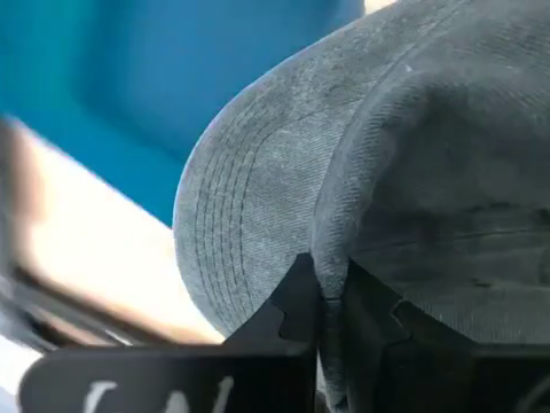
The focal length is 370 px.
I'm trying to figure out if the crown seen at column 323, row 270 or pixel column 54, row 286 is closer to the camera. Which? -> crown seen at column 323, row 270
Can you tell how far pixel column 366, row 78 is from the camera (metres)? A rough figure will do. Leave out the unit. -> 0.11
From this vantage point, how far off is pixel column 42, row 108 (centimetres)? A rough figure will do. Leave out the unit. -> 33
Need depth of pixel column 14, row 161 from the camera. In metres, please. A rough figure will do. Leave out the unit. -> 0.42
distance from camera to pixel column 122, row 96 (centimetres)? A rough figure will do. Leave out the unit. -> 32
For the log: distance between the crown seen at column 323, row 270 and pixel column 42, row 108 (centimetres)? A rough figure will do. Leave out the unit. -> 33
